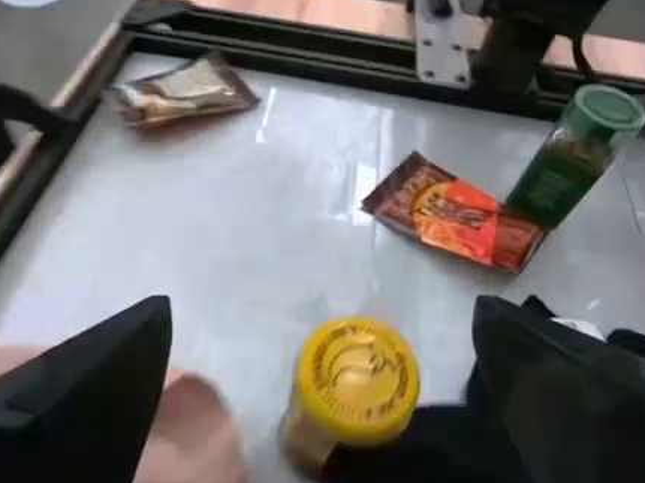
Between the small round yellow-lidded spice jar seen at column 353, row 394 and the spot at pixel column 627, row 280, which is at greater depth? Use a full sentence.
Between the small round yellow-lidded spice jar seen at column 353, row 394 and the spot at pixel column 627, row 280, the object deeper in the scene is the spot at pixel column 627, row 280.
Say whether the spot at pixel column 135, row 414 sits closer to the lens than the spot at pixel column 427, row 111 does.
Yes.
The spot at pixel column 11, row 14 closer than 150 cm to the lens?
No.
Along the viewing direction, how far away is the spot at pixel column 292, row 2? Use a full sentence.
Relative to the camera, the spot at pixel column 292, row 2 sits at a depth of 55.3 cm.
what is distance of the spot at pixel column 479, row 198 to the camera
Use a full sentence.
The spot at pixel column 479, row 198 sits 39.6 cm from the camera.
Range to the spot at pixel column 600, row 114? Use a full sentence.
Relative to the camera, the spot at pixel column 600, row 114 sits at a depth of 32.0 cm.
